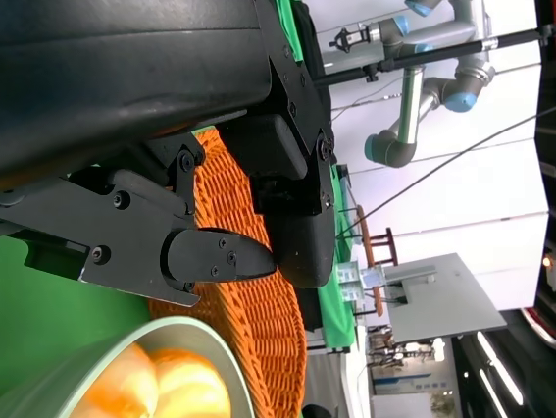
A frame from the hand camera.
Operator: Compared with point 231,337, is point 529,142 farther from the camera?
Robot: yes
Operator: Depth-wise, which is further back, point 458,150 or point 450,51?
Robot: point 458,150
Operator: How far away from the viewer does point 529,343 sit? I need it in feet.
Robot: roughly 15.5 ft
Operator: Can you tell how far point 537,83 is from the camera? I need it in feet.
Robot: roughly 5.8 ft
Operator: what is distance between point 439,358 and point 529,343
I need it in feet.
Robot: roughly 3.5 ft
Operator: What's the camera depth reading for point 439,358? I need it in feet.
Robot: roughly 16.4 ft
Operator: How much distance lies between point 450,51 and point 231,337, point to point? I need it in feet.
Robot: roughly 2.7 ft
